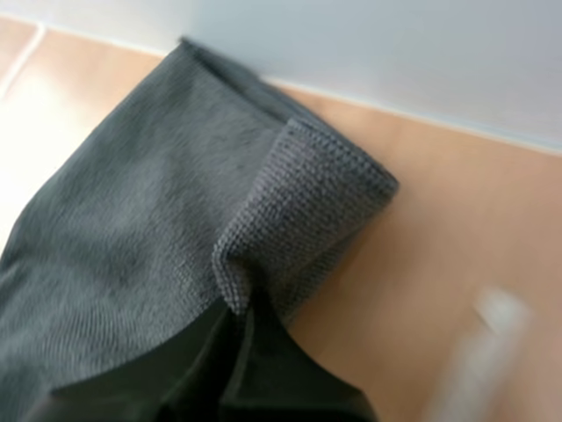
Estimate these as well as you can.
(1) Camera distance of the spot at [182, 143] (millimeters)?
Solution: 182mm
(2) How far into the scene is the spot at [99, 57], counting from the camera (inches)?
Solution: 11.0in
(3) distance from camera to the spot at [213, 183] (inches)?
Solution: 6.6in
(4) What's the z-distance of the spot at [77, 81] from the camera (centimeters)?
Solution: 28.0cm
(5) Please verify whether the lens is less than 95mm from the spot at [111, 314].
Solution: No
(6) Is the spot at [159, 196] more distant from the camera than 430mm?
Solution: No
